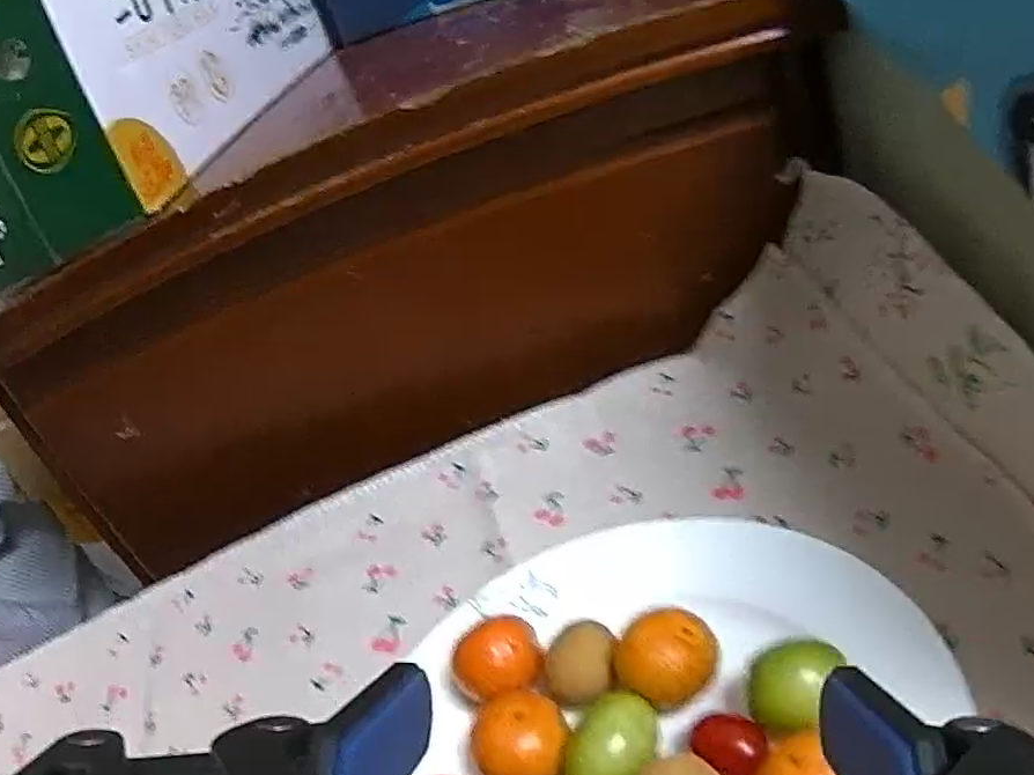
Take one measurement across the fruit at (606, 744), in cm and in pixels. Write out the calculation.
Real size ≈ 2.5 cm
Edge pixels: (574, 728), (647, 765)
Apparent size = √((647 − 574)² + (765 − 728)²) = 82 px
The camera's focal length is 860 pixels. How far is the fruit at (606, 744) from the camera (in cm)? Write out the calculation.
Depth = focal length × real size ÷ apparent size = 860 × 2.5 ÷ 82 = 26.2 cm
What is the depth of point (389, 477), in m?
0.41
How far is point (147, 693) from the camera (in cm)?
35.2
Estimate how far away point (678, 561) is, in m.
0.31
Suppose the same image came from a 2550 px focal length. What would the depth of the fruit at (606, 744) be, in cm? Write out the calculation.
Depth = focal length × real size ÷ apparent size = 2550 × 2.5 ÷ 82 = 77.7 cm
